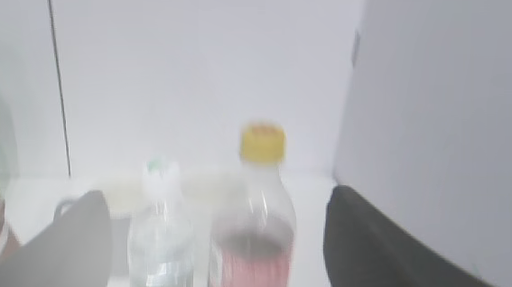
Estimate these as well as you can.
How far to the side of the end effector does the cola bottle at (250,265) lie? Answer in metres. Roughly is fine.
Right 0.02 meters.
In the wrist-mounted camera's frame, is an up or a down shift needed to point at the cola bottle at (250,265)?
Down.
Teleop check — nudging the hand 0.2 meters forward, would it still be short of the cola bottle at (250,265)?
No.
